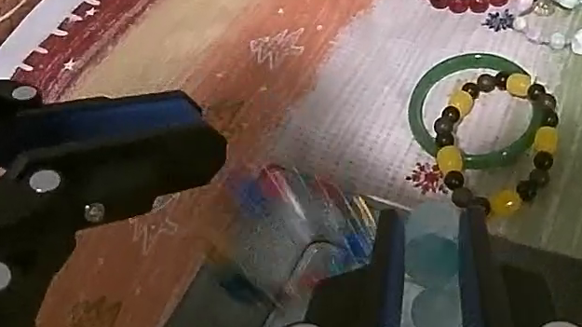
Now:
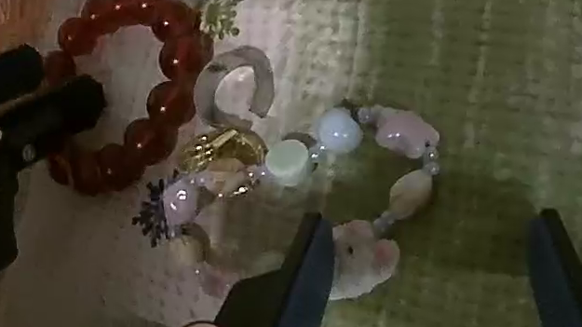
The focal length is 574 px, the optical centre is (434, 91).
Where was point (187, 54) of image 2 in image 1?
out of view
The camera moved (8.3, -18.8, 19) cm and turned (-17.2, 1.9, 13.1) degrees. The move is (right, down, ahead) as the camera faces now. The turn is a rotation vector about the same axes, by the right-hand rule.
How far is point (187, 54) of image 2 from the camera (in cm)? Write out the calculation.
In image 1: out of view, so can't triangulate
Depth by eye ≈ 15.4 cm
